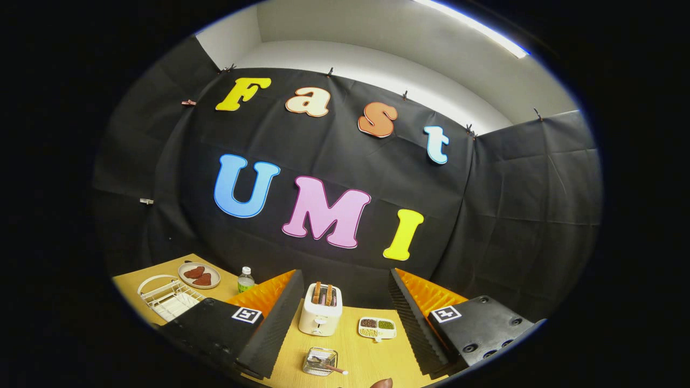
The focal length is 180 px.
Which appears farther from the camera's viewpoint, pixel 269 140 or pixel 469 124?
pixel 469 124

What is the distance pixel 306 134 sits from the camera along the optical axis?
74.2 centimetres

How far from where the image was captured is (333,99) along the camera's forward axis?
765 millimetres

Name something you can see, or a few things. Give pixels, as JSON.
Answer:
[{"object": "spoon basket", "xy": [320, 361]}, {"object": "dish rack", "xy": [170, 298]}]

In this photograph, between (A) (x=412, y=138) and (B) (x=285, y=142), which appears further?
(A) (x=412, y=138)

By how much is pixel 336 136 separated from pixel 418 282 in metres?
0.782

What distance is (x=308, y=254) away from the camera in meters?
0.732

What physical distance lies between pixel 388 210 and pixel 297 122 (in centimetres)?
64.6

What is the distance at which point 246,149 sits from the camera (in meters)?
0.690

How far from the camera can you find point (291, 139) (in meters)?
0.729

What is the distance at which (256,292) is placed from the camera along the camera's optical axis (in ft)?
0.300

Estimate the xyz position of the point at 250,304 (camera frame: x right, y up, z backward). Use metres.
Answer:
(-0.059, -0.071, -0.075)

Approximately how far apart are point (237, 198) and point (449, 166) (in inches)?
44.05

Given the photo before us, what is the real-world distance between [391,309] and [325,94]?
140.2cm

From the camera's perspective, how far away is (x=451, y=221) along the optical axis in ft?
2.888

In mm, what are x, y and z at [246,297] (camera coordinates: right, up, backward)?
(-66, -70, -82)

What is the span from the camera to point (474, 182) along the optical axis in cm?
88.5
